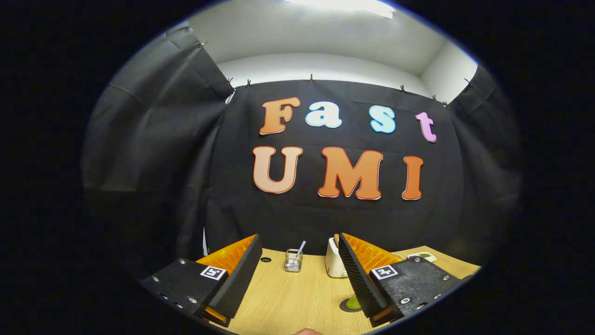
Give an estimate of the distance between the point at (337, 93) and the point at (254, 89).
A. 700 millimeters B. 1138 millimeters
A.
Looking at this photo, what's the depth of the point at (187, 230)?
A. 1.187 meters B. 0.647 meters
B.
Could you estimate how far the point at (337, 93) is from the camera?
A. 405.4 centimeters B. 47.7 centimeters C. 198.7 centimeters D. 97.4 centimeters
D.
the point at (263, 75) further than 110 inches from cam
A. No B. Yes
A.
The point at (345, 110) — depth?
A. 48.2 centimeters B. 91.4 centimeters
B.
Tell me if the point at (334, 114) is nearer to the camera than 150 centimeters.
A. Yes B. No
A.
